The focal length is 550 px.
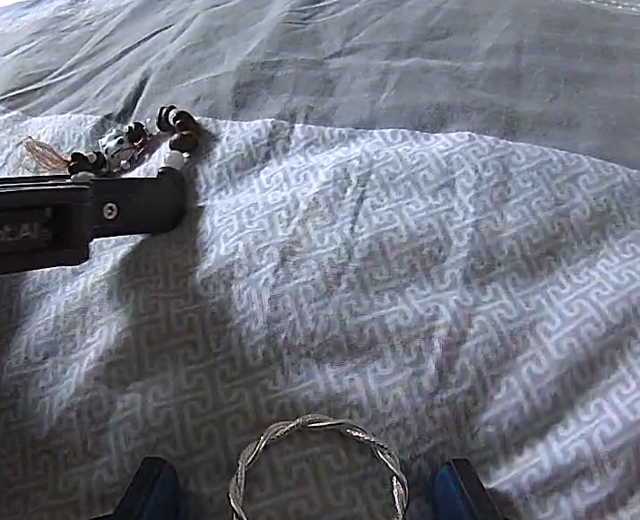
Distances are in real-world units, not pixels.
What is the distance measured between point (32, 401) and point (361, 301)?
0.301 feet

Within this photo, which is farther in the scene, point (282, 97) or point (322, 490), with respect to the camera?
point (282, 97)

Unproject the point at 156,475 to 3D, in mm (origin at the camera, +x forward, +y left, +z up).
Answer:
(100, 32, -42)

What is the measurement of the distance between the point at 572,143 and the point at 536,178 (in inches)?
0.98

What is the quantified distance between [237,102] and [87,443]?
0.15 meters

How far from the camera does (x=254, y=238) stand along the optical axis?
0.521 ft

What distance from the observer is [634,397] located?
10.8 cm

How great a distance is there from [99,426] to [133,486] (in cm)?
3.3

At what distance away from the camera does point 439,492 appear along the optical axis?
10.0 centimetres

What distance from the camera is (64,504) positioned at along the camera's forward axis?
0.11 m

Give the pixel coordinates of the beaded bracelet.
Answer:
(150,138)

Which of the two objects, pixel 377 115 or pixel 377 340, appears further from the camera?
pixel 377 115

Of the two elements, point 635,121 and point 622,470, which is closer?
point 622,470

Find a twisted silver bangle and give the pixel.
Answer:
(320, 507)

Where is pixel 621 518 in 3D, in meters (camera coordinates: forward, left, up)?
(0.090, -0.061, -0.050)

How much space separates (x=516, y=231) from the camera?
0.15 m

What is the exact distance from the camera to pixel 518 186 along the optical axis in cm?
15.8

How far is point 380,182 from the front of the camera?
0.17m

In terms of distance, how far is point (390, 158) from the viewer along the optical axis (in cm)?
17.5
